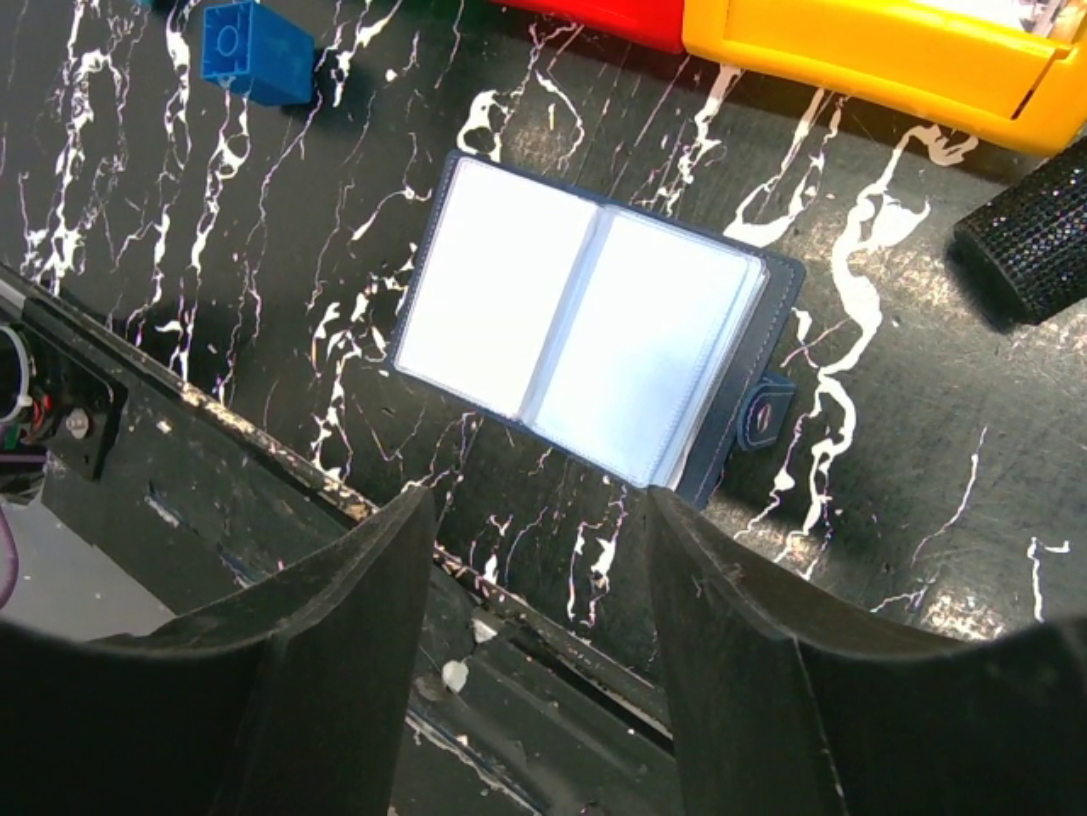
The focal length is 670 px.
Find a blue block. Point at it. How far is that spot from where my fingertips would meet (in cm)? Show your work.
Where the fingertips would meet: at (537, 503), depth ≈ 14.9 cm
Blue block: at (259, 55), depth ≈ 30.2 cm
Forward = object depth - fingertip depth = 30.2 - 14.9 = 15.3 cm
Right of the fingertips ≈ -12.9 cm
Down from the fingertips ≈ -18.4 cm
Distance = √(forward² + right² + down²) = √(15.3² + (-12.9)² + (-18.4)²) = 27.2 cm
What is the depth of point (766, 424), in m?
0.221
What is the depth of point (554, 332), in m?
0.276
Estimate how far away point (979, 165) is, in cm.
21.7
